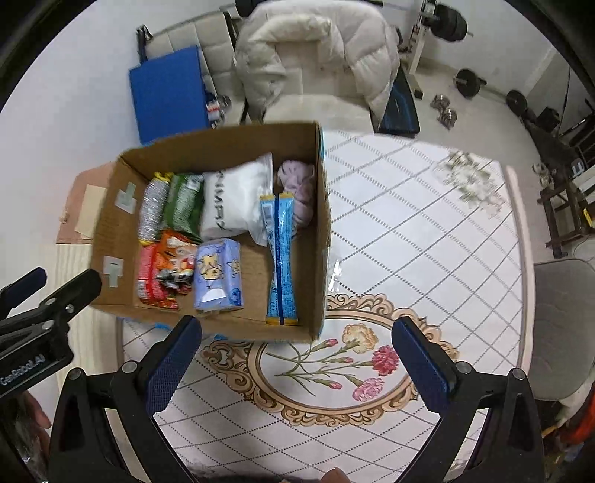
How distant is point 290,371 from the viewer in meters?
0.292

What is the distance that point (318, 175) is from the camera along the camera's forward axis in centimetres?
26.4

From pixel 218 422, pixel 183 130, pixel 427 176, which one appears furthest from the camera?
pixel 183 130

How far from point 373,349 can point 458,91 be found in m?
2.237

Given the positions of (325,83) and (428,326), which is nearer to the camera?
(428,326)

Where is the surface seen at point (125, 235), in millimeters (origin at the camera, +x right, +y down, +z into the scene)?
(-291, -28, 311)

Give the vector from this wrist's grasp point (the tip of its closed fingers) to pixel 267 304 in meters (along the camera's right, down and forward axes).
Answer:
(-0.040, 0.034, 0.175)

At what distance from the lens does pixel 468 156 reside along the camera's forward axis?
0.341 meters

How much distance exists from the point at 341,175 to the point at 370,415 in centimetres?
37.9

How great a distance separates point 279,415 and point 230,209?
1.000 ft

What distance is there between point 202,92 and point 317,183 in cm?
70.5

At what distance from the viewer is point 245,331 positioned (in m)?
0.229

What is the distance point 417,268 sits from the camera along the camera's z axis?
1.013 feet

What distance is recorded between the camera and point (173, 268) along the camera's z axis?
0.285 meters

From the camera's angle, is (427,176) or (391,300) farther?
(427,176)

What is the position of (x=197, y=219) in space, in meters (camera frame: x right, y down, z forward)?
(-0.147, -0.049, 0.321)

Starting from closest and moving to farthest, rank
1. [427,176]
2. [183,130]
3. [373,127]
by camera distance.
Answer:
1. [427,176]
2. [183,130]
3. [373,127]

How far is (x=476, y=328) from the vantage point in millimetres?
279

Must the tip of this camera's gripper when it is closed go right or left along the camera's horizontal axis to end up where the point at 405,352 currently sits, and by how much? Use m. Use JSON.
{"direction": "right", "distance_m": 0.052}

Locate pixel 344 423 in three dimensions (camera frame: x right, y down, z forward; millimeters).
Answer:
(74, 258, 269)

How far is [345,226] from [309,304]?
12.4 centimetres

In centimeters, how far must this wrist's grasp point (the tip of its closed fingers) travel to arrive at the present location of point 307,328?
14.9

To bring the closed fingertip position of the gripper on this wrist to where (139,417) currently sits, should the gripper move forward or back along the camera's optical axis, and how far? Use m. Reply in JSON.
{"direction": "back", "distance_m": 0.085}

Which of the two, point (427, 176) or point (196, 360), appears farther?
point (427, 176)

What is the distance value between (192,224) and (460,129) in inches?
69.67

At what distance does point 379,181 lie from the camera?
340 mm

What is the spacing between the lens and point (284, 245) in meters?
0.275
